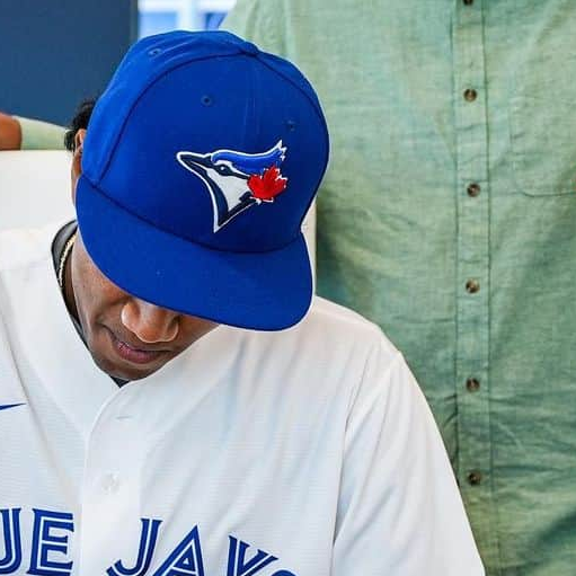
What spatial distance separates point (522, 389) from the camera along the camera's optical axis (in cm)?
196

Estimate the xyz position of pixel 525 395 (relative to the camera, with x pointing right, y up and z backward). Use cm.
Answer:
(29, -13, -196)

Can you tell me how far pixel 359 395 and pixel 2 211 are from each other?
0.52 m

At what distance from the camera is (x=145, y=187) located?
140 cm

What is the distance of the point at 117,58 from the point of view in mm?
4047

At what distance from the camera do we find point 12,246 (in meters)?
1.68

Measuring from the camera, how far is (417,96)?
201cm

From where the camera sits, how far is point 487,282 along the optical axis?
6.47 ft

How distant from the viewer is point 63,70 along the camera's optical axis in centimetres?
406

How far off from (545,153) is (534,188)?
0.05 meters

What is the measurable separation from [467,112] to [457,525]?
604mm

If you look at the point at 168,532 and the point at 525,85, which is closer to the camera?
the point at 168,532

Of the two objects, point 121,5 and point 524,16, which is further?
point 121,5

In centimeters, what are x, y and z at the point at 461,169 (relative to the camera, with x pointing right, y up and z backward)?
(21, 15, -199)

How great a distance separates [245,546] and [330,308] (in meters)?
0.30

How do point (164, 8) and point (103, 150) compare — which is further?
point (164, 8)

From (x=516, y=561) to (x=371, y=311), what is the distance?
35cm

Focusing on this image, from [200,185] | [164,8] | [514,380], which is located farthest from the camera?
[164,8]

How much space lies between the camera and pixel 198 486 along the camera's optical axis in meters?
1.58

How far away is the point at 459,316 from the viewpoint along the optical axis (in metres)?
1.98

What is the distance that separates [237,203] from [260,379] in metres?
0.29

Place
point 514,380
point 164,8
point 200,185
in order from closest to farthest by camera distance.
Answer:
point 200,185 < point 514,380 < point 164,8

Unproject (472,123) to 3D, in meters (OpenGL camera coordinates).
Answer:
(0.23, 0.20, -1.99)
